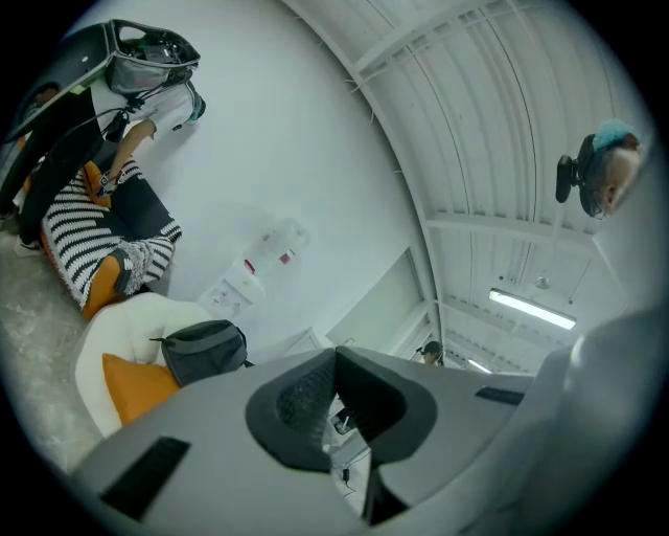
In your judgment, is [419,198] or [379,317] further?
[379,317]

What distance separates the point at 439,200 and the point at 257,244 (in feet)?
7.116

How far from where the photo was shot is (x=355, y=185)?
151.7 cm

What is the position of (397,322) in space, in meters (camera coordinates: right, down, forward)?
(1.282, 1.156, 2.917)

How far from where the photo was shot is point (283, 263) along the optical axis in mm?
1072

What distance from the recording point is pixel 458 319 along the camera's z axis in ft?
10.482

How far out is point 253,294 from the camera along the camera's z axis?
3.116 ft

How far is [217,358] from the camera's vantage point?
2.156 feet

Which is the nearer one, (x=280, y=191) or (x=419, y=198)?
(x=280, y=191)

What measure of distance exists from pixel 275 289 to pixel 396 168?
2.006 metres

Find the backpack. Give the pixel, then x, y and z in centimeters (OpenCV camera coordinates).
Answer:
(203, 351), at (-65.6, 43.3, 59.9)

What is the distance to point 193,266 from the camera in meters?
0.978

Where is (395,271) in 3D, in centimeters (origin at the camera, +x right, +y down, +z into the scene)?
(98.8, 10.2, 240.7)

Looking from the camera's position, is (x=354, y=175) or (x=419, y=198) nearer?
(x=354, y=175)

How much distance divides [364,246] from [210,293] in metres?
1.497

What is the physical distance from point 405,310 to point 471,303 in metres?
1.379

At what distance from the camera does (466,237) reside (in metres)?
1.787

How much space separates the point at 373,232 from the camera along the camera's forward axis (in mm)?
1778

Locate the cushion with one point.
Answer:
(134, 386)
